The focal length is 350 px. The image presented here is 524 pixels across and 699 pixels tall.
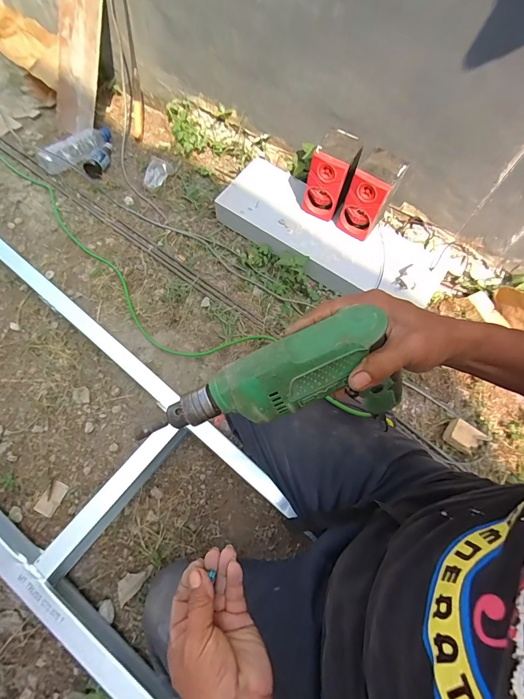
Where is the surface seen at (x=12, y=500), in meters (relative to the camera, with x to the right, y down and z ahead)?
(-0.505, 0.305, 0.702)

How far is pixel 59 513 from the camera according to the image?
27.92 inches

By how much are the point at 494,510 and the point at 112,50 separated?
57.59 inches

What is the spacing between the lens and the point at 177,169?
102.8 cm

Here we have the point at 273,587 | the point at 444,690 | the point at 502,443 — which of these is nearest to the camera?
the point at 444,690

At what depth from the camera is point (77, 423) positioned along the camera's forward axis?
776 millimetres

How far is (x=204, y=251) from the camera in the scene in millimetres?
944

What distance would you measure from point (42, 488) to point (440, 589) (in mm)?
757

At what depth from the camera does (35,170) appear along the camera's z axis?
40.38 inches

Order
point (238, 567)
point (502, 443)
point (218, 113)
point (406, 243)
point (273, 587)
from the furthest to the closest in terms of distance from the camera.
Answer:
point (218, 113) > point (406, 243) > point (502, 443) > point (273, 587) > point (238, 567)

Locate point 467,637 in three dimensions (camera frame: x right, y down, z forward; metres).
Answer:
(0.136, 0.191, 0.230)

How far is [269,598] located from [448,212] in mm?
870

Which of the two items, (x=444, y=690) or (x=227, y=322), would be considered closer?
(x=444, y=690)

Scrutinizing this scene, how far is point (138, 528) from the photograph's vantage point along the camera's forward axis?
71.0cm

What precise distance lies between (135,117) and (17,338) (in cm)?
76.8

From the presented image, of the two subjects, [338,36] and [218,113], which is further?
[218,113]

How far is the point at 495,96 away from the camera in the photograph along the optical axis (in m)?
0.65

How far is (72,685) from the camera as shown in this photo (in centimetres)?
59.1

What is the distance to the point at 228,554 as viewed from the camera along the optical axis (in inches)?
14.35

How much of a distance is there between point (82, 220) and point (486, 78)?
3.182 feet

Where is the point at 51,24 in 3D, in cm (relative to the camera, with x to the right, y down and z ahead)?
(-69.1, -106.6, 113.8)

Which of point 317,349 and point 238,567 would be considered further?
point 238,567

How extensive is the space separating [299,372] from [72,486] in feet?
2.19
